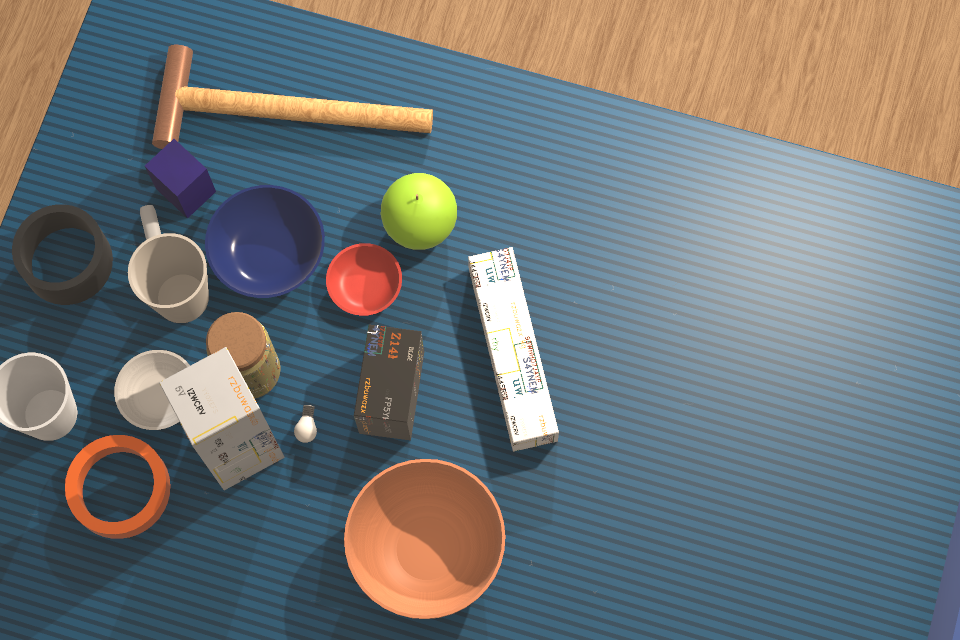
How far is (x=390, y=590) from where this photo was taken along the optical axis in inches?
69.74

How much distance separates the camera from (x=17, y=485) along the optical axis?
1826 mm

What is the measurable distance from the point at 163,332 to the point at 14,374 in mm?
160

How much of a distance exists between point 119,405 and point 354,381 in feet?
0.774

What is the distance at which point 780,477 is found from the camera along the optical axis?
5.969ft

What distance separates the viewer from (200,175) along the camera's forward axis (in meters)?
1.855

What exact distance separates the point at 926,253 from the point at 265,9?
2.460 feet

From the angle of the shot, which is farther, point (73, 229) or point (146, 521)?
point (73, 229)

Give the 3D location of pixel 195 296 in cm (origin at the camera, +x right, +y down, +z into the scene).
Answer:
(-28.0, -2.3, 179.4)

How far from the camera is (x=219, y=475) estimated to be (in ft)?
5.791

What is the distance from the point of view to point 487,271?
1.845 meters

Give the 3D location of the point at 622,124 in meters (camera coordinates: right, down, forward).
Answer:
(0.151, -0.207, 1.934)

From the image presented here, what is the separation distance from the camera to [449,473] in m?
1.776

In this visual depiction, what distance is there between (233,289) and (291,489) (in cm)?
21.1

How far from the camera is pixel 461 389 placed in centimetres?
185.0

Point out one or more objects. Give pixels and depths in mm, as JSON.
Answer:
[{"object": "block", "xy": [180, 178], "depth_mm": 1852}, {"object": "bulb", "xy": [306, 425], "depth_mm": 1818}]
